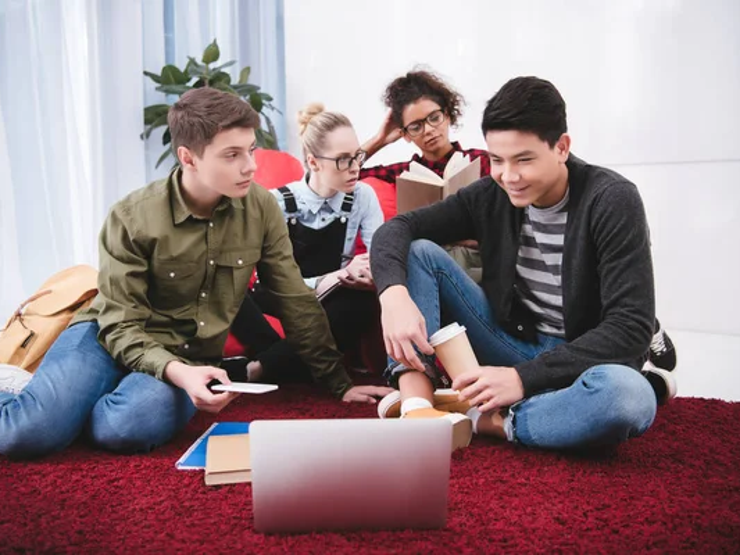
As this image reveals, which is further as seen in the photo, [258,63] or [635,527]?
[258,63]

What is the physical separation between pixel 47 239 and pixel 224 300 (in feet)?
5.64

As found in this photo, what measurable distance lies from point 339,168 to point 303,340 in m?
0.50

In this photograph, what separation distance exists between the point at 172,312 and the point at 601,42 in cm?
220

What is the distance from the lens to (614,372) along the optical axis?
1.07m

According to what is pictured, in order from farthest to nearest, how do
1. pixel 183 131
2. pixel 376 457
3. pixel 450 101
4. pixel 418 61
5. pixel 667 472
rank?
pixel 418 61, pixel 450 101, pixel 183 131, pixel 667 472, pixel 376 457

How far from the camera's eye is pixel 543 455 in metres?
1.18

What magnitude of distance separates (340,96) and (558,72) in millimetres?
1229

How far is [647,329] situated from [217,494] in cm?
77

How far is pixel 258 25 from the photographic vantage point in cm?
373

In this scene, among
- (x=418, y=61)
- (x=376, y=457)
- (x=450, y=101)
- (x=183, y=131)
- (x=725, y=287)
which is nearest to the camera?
(x=376, y=457)

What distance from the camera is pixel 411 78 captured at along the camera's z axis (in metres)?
2.13

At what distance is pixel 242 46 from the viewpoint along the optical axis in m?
3.68

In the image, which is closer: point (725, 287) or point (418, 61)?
point (725, 287)

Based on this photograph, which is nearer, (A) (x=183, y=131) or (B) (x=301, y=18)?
(A) (x=183, y=131)

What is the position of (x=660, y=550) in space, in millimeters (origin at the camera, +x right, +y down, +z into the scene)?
(378, 356, 854)

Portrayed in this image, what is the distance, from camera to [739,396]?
171 cm

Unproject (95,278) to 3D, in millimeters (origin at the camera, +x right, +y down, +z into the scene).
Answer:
(-647, 2, 1524)

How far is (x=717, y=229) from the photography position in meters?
2.60

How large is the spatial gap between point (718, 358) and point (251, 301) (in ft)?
5.10

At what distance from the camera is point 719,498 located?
40.2 inches

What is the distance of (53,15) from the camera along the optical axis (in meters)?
2.71

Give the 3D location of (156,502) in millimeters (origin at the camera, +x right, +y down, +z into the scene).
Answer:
(-326, 344, 988)
